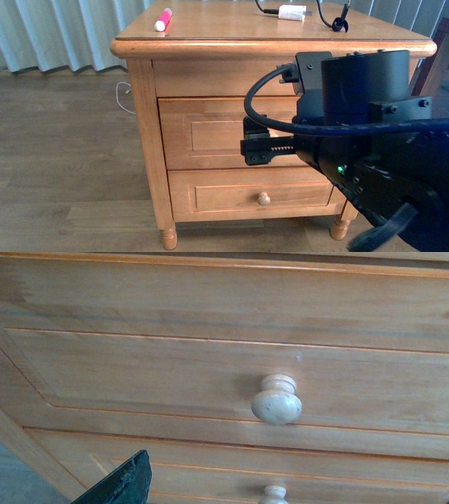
> aligned with the round knob at pixel (276,400) within 4 centimetres?
1. No 2. Yes
2
> The round knob at pixel (276,400) — how far ahead of the fingertips along the approach axis?
1. 3 centimetres 2. 7 centimetres 3. 5 centimetres 4. 10 centimetres
2
